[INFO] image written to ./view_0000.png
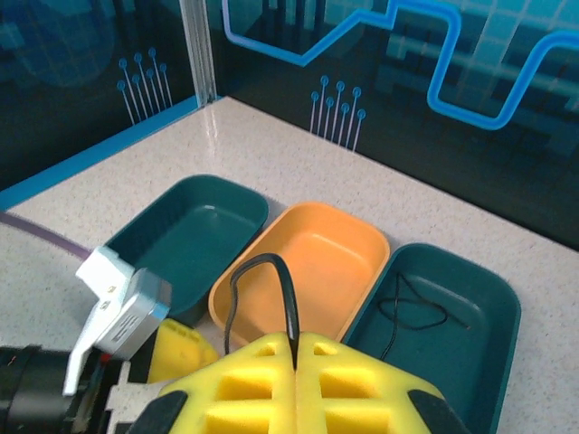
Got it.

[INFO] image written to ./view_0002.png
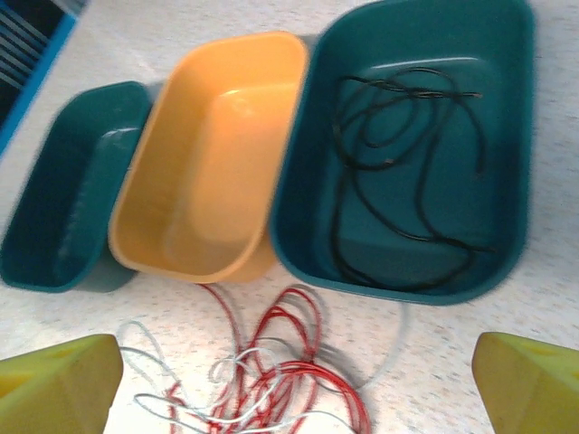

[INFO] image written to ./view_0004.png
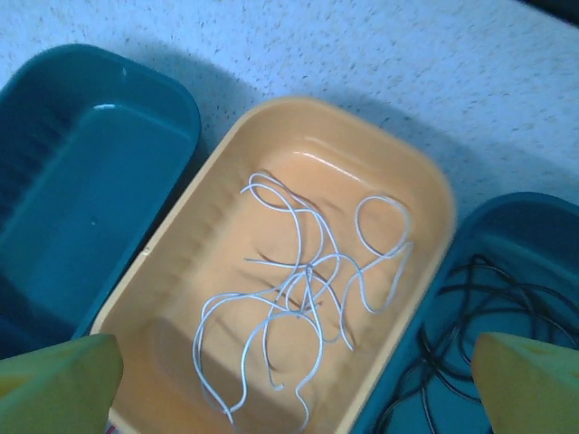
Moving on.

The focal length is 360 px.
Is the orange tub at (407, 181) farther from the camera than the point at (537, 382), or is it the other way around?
The orange tub at (407, 181).
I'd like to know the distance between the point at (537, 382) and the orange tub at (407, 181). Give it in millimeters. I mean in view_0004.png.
200 mm.
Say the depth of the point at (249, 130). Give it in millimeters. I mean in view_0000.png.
788 mm.
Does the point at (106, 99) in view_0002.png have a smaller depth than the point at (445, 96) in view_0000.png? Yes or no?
Yes.
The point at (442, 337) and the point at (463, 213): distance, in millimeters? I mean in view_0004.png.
101 mm.
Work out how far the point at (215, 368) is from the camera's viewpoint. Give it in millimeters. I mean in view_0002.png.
308 mm.
